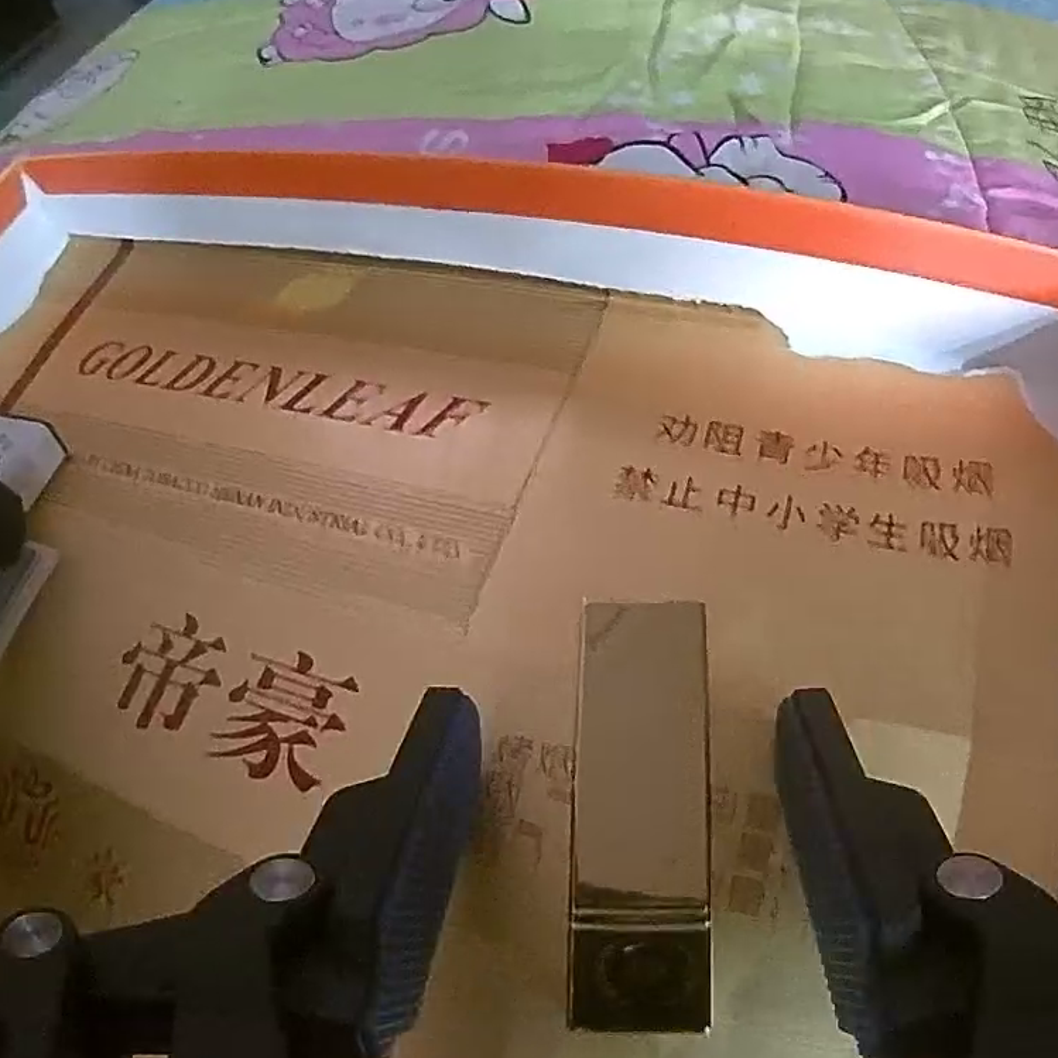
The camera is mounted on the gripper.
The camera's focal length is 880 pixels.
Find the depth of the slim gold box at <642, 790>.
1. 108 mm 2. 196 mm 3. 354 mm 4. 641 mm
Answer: 1. 108 mm
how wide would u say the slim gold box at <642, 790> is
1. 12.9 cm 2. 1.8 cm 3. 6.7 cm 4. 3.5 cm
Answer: 2. 1.8 cm
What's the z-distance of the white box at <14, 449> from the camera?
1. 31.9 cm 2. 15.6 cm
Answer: 2. 15.6 cm
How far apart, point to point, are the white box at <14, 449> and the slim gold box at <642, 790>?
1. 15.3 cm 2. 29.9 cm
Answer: 1. 15.3 cm
